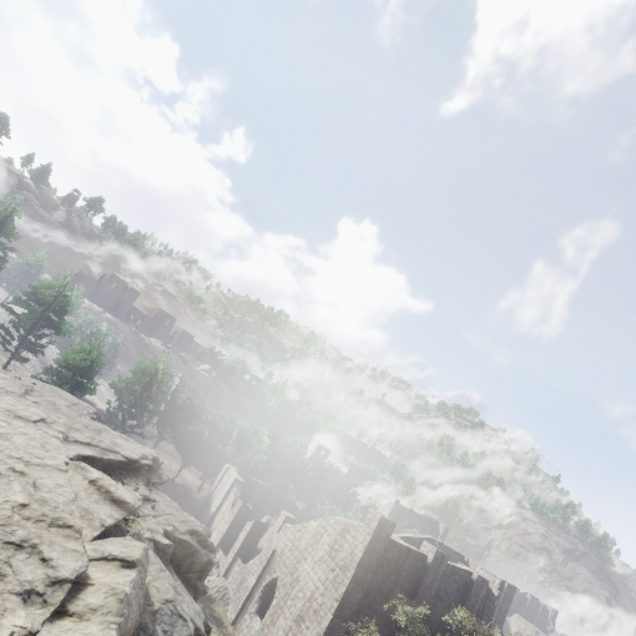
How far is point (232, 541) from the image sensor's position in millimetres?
37819

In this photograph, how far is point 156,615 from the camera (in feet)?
22.8

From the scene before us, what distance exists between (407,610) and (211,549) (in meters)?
8.69

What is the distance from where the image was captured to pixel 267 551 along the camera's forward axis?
2979cm

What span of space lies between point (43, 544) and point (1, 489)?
128 cm

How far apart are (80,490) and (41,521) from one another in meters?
2.27

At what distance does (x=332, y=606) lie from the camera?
21443mm

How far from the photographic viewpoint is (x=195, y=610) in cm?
873

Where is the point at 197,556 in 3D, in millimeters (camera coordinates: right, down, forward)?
(-3486, 6980, 11124)

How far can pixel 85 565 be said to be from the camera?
18.4 ft

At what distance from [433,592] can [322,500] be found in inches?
2188

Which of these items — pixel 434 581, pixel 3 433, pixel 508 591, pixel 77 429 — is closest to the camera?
pixel 3 433

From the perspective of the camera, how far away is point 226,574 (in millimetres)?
32970

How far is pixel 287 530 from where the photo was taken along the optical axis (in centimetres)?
2997

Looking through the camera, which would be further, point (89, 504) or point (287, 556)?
point (287, 556)

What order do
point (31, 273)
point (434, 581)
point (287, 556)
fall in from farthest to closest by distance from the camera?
point (31, 273), point (287, 556), point (434, 581)

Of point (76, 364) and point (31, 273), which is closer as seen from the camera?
point (76, 364)

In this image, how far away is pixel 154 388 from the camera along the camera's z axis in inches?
1491

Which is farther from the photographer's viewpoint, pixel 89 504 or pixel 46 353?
pixel 46 353

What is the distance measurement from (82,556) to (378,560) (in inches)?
830

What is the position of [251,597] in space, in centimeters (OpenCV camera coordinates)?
(-498, 2108, 2835)

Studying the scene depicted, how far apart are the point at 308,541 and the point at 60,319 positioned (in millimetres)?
30262

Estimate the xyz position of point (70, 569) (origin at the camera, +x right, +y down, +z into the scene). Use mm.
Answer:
(-3417, 3497, 5322)
